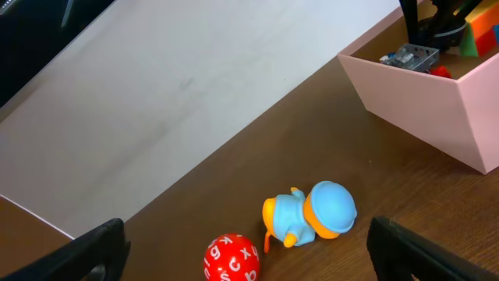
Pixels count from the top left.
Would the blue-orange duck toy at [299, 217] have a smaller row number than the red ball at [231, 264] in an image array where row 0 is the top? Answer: yes
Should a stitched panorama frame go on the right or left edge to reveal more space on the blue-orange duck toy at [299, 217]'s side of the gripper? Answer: right
